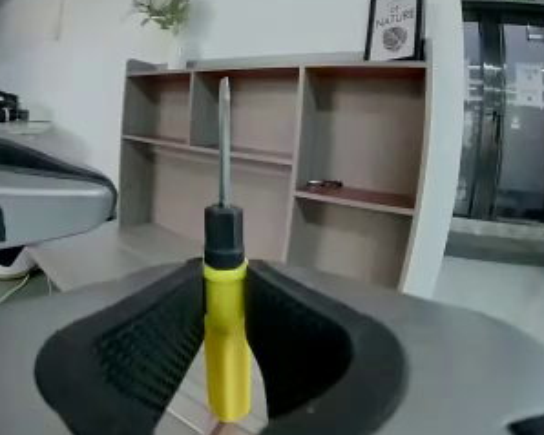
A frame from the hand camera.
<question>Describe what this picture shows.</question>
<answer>A gripper with black fingers holds a yellow-handled screwdriver upright in front of a mostly empty shelving unit in a white-walled room.</answer>
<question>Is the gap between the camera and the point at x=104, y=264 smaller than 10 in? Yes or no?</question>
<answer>No</answer>
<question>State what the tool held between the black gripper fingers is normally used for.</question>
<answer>It is used for tightening or loosening screws.</answer>
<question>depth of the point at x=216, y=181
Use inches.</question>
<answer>About 34.1 in</answer>
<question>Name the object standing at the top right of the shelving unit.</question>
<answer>A framed print</answer>
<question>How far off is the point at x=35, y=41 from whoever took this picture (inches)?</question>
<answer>About 50.1 in</answer>
